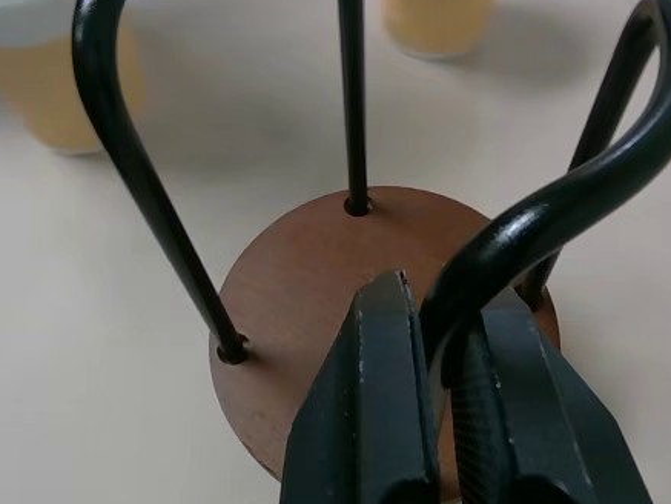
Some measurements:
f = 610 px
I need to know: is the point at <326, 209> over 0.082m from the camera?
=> yes
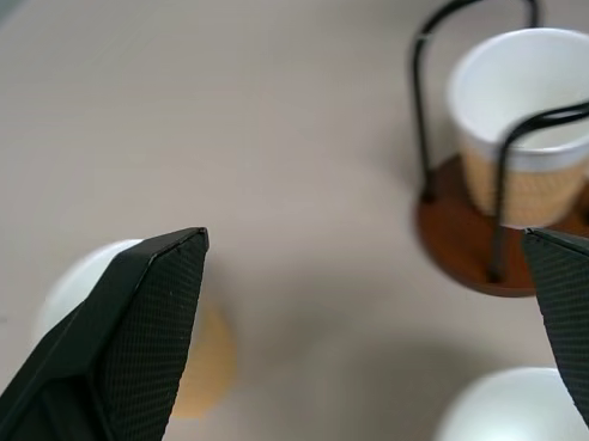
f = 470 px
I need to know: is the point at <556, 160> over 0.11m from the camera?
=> yes
